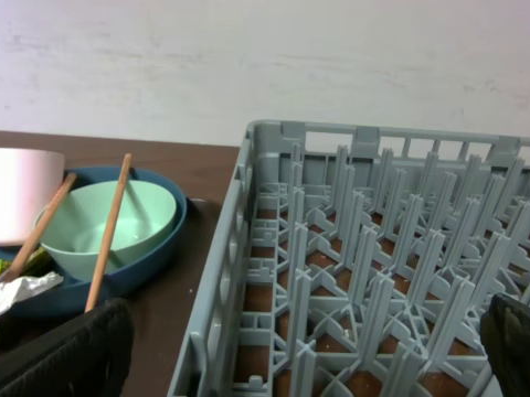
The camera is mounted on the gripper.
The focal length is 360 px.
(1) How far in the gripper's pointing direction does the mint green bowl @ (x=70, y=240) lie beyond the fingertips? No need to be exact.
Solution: 9 in
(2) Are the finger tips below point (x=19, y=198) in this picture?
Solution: yes
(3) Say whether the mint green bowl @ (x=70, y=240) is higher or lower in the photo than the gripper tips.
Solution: higher
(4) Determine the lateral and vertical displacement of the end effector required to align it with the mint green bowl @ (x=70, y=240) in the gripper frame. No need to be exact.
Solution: left by 9 in / down by 4 in
